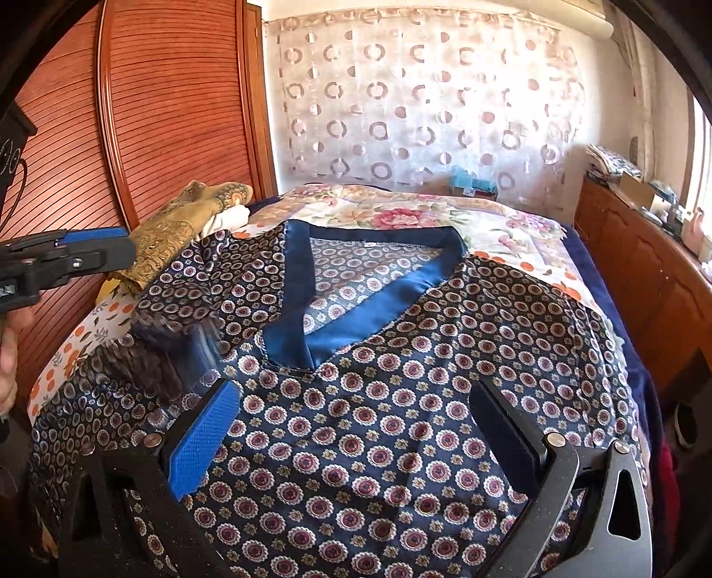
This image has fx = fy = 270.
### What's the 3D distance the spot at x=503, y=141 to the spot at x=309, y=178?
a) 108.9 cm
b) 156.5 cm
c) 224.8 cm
b)

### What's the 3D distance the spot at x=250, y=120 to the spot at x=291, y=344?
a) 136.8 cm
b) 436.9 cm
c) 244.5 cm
a)

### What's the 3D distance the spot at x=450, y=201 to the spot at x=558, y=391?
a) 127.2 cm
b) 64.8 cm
a)

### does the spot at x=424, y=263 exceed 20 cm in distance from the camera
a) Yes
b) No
a)

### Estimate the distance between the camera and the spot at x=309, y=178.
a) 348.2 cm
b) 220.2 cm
b)

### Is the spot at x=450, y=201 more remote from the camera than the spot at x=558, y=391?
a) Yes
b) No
a)

